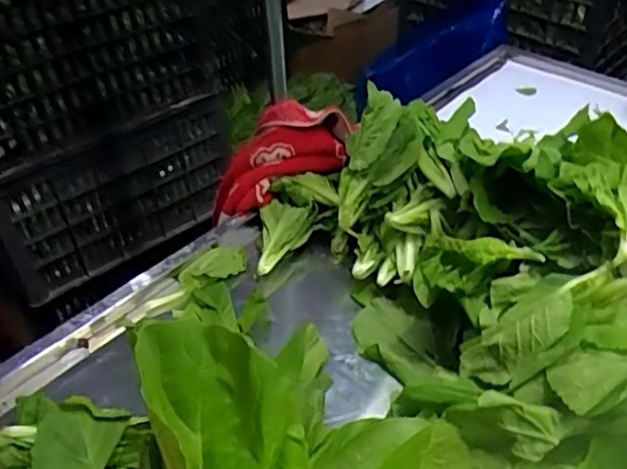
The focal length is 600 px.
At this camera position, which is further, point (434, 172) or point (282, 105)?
point (282, 105)

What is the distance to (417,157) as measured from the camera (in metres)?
0.62

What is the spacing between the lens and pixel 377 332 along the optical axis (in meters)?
0.60

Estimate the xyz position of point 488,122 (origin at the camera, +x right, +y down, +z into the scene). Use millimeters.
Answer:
(261, -167, 898)

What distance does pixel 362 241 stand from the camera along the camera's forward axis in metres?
0.62

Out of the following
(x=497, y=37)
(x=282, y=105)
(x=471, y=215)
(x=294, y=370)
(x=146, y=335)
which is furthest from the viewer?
(x=497, y=37)

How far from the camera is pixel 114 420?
0.46 metres

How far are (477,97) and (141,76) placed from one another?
582 mm

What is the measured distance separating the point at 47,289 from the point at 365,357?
820 millimetres

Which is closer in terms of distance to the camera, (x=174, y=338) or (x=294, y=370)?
(x=174, y=338)

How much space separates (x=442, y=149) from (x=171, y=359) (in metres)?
0.44

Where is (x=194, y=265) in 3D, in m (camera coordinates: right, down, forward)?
(-0.130, 0.034, 0.658)

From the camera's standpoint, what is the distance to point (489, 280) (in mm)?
512

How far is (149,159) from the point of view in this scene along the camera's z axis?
1157 millimetres

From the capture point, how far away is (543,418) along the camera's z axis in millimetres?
398

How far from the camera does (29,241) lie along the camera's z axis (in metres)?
1.09

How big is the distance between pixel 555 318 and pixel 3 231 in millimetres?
975

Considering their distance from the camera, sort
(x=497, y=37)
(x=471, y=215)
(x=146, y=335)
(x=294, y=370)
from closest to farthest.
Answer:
1. (x=146, y=335)
2. (x=294, y=370)
3. (x=471, y=215)
4. (x=497, y=37)

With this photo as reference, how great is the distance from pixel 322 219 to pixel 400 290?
0.409ft

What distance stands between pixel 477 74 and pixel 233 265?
587mm

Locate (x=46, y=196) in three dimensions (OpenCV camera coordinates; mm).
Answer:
(-492, -70, 1110)

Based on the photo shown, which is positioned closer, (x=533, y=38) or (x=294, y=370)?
(x=294, y=370)

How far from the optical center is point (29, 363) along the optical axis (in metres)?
0.56
